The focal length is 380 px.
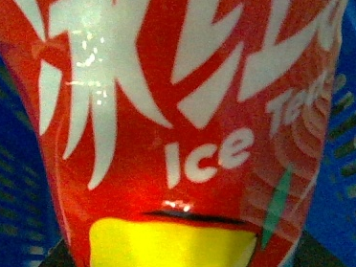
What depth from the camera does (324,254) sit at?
7.8cm

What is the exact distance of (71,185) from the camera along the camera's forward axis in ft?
0.202

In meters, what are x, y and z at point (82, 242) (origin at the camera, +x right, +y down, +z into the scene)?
(-0.016, 0.018, 0.063)

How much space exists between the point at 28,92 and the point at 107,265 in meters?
0.031

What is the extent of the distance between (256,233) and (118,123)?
28 mm

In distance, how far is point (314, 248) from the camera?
79mm

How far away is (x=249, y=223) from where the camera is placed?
62 mm

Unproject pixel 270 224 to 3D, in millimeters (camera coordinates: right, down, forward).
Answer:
(15, 15, 64)

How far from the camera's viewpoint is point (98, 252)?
0.062 m

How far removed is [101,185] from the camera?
60mm

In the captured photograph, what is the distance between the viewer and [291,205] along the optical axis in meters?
0.067

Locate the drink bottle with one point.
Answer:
(168,77)

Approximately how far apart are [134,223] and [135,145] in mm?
12

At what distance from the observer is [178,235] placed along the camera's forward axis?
2.27 inches
